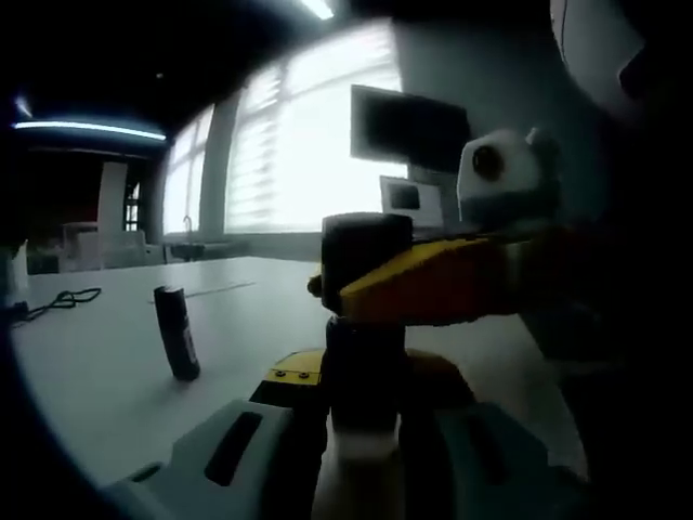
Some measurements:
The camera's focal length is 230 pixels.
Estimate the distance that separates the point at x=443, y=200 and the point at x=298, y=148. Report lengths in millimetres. 1123
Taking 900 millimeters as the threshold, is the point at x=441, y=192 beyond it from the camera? Yes.
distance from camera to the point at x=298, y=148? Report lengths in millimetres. 1576
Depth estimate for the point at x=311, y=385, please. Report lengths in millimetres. 78
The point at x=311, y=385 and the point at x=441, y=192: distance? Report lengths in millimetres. 1205
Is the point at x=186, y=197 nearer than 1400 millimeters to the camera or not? No.
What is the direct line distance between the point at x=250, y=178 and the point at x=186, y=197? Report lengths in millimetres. 1491
